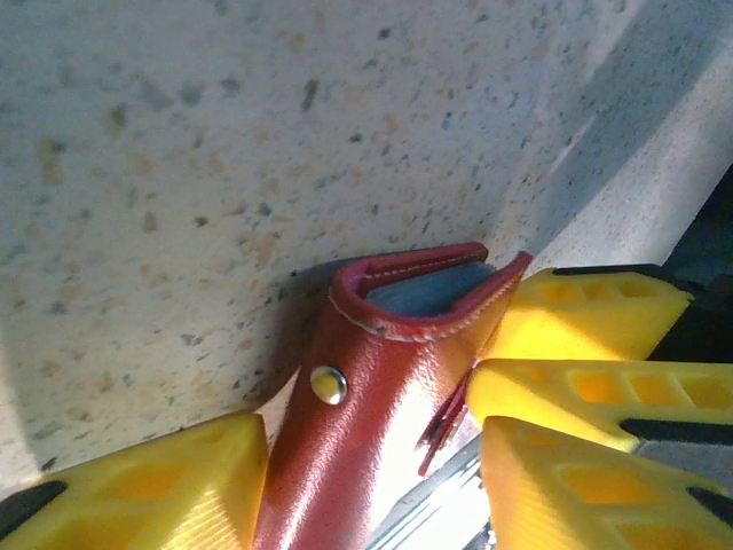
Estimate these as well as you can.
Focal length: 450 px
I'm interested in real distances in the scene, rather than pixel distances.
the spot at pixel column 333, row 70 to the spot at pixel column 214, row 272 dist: 1.3 inches
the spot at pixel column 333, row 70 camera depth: 2.5 inches
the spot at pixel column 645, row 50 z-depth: 5.6 inches
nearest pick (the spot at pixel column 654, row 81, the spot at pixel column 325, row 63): the spot at pixel column 325, row 63
